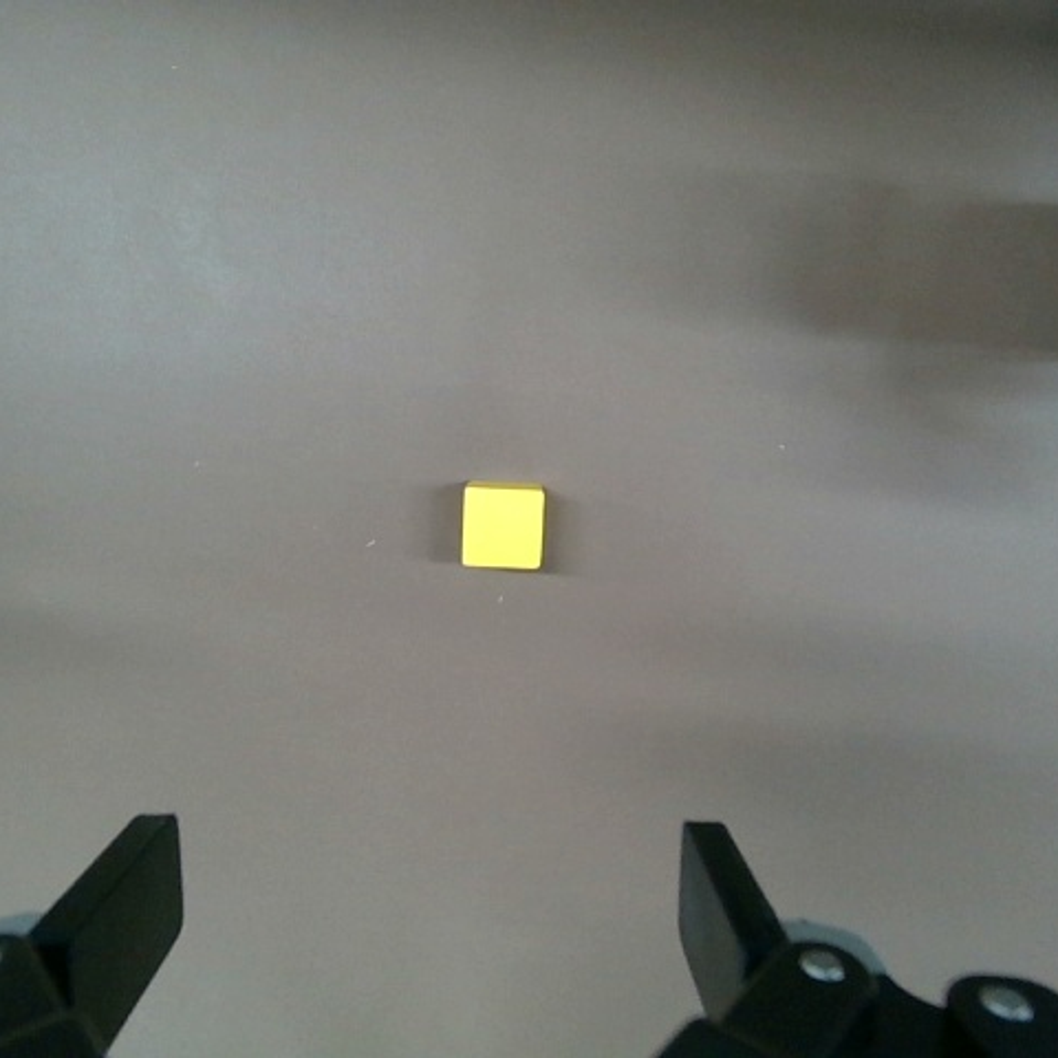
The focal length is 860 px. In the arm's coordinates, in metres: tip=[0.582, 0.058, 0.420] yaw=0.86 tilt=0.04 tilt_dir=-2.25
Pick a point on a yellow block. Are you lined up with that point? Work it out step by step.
Yellow block: at (501, 527)
Going straight down, the gripper lands at: (493, 557)
Gap right in the picture ~ 0.005 m
Gap up in the picture ~ 0.019 m
Picture right, in the arm's axes = (cos(yaw), sin(yaw)) = (cos(0.86), sin(0.86)) = (0.652, 0.758)
Picture up, in the arm's axes = (-sin(yaw), cos(yaw)) = (-0.758, 0.652)
Move = gap right * picture right + gap up * picture up = 0.005 * (0.652, 0.758) + 0.019 * (-0.758, 0.652) = (-0.011, 0.016) m
New position = tip + move = (0.582, 0.058) + (-0.011, 0.016) = (0.571, 0.074) m
Distance to move = sqrt((-0.011)**2 + 0.016**2) = 0.019 m
Lined up (within 0.02 m)? 0.019 < 0.02, so yes
